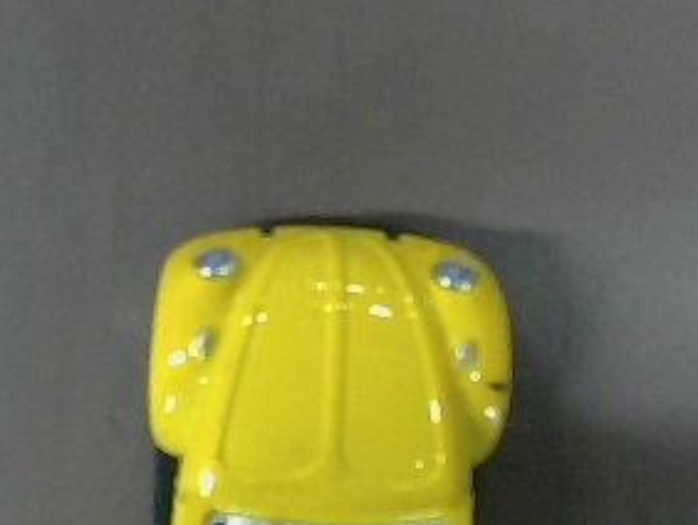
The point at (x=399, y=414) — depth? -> 14.3 cm
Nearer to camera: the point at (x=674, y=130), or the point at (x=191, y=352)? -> the point at (x=191, y=352)
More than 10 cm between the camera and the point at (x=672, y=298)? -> yes
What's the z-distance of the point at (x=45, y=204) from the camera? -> 16.9 cm
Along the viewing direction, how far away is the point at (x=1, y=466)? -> 17.2 cm
